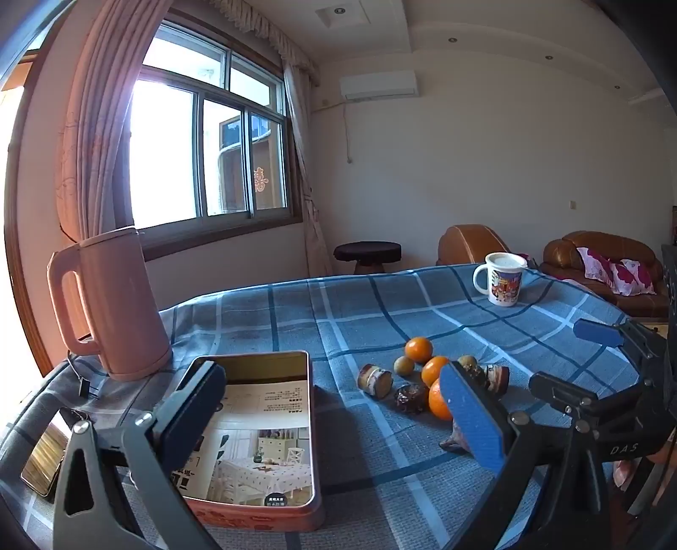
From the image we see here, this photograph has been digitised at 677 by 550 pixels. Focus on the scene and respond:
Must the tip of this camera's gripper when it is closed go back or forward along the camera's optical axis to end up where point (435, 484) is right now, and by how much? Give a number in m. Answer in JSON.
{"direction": "forward", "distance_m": 0.024}

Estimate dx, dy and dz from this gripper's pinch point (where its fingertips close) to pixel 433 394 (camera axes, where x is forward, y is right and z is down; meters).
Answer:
(0.093, 0.101, 0.068)

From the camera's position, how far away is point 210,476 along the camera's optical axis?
6.64 inches

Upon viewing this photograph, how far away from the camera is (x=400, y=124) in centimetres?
214.5

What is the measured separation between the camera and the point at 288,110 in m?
2.049

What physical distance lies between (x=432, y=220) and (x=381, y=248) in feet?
2.293

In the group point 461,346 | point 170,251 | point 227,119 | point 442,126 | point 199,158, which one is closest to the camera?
point 461,346

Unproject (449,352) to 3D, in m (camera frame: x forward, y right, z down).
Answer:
(0.348, 0.175, 0.093)

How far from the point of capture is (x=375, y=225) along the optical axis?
2564 millimetres

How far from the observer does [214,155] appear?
144.2 cm

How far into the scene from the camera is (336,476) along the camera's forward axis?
17.9 centimetres

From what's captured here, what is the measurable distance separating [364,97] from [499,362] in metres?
2.738

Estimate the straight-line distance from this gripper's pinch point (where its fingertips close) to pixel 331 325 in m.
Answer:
0.312

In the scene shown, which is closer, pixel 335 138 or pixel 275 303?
pixel 275 303

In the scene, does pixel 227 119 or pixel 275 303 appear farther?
pixel 227 119

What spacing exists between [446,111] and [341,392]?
2.761 metres

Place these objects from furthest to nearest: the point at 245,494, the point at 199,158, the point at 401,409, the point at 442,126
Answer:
the point at 442,126 → the point at 199,158 → the point at 401,409 → the point at 245,494

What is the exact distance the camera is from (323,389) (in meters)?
0.297

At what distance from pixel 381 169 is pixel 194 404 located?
2.659 m

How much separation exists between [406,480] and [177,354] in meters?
0.395

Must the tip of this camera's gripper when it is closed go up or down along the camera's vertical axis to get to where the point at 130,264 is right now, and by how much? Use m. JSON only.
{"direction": "up", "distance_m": 0.074}

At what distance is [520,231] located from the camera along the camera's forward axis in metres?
2.072

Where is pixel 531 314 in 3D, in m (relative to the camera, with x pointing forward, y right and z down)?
(0.408, 0.408, 0.052)

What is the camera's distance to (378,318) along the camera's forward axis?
0.466 metres

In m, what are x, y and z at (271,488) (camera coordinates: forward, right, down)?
(0.165, -0.050, 0.166)

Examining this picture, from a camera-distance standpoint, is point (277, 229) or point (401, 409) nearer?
point (401, 409)

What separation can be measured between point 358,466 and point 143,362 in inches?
13.59
